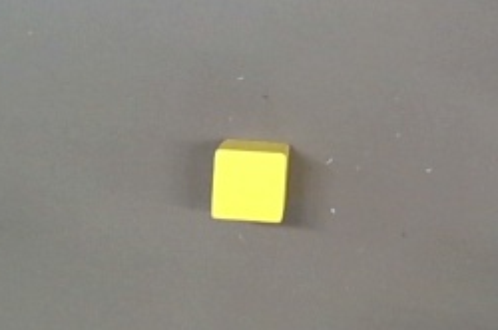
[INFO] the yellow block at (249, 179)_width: 5.1 cm
